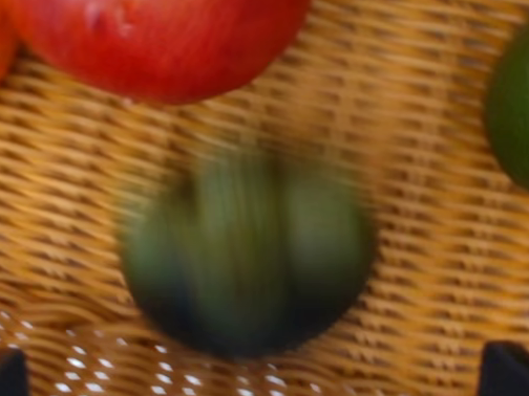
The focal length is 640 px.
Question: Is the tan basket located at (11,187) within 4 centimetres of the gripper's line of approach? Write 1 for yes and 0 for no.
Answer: 0

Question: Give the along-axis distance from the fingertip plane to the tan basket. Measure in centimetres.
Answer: 10.5 centimetres or so.

